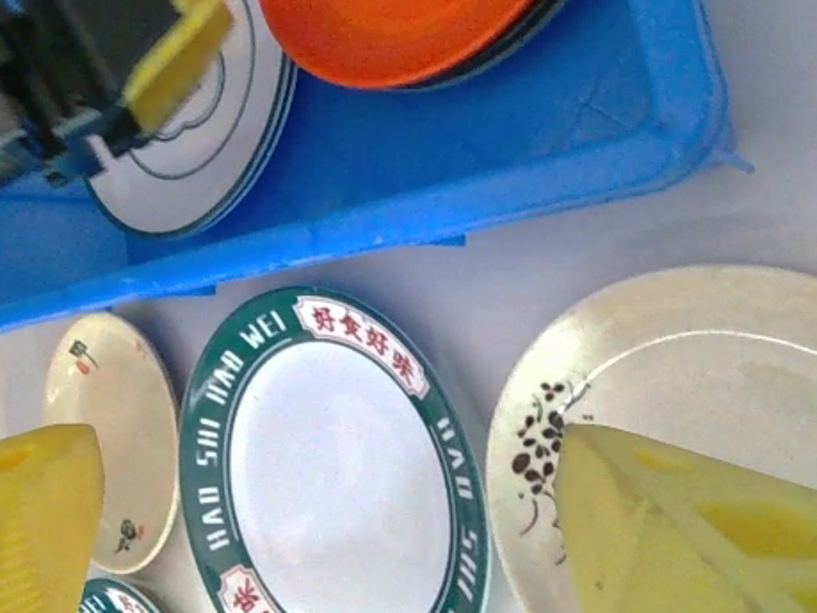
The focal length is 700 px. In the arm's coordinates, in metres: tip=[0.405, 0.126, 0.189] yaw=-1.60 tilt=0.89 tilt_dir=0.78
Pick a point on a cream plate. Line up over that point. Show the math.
Cream plate: pixel (757, 369)
Where the gripper would land: (689, 356)
Gap right in the image ≈ 0.018 m
Gap up in the image ≈ -0.002 m
Image right, in the arm's axes = (cos(yaw), sin(yaw)) = (cos(-1.60), sin(-1.60)) = (-0.029, -1.000)
Image up, in the arm's axes = (-sin(yaw), cos(yaw)) = (1.000, -0.029)
Move = gap right × image right + gap up × image up = 0.018 × (-0.029, -1.000) + (-0.002) × (1.000, -0.029) = (-0.003, -0.018) m
Goal = tip + move = (0.405, 0.126) + (-0.003, -0.018) = (0.402, 0.108) m
Length of the move = √((-0.003)² + (-0.018)²) = 0.018 m
Already lined up (within 0.02 m)? 0.018 < 0.02, so yes
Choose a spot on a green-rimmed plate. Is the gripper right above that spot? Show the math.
Green-rimmed plate: pixel (333, 508)
Where the gripper would land: (689, 356)
Gap right in the image ≈ -0.149 m
Gap up in the image ≈ -0.078 m
Image right, in the arm's axes = (cos(yaw), sin(yaw)) = (cos(-1.60), sin(-1.60)) = (-0.029, -1.000)
Image up, in the arm's axes = (-sin(yaw), cos(yaw)) = (1.000, -0.029)
Move = gap right × image right + gap up × image up = -0.149 × (-0.029, -1.000) + (-0.078) × (1.000, -0.029) = (-0.074, 0.151) m
Goal = tip + move = (0.405, 0.126) + (-0.074, 0.151) = (0.331, 0.277) m
Length of the move = √((-0.074)² + 0.151²) = 0.168 m
Lined up (within 0.02 m)? 0.168 ≥ 0.02, so no
